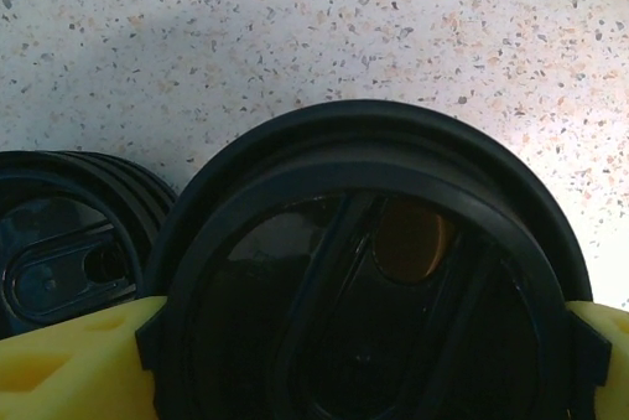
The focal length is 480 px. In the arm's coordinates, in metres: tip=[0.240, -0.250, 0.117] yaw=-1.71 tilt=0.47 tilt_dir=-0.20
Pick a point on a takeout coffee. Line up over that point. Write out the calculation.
Takeout coffee: at (362, 212)
Spot straight below the gripper: (368, 326)
Gap right in the picture ~ -0.001 m
Gap up in the picture ~ 0.023 m
Picture right, in the arm's axes = (cos(yaw), sin(yaw)) = (cos(-1.71), sin(-1.71)) = (-0.139, -0.990)
Picture up, in the arm's axes = (-sin(yaw), cos(yaw)) = (0.990, -0.139)
Move = gap right * picture right + gap up * picture up = -0.001 * (-0.139, -0.990) + 0.023 * (0.990, -0.139) = (0.023, -0.002) m
Target = tip + move = (0.240, -0.250) + (0.023, -0.002) = (0.263, -0.252) m
Length of the move = sqrt(0.023**2 + (-0.002)**2) = 0.023 m
Lined up to begin with (within 0.02 m)? 0.023 >= 0.02, so no
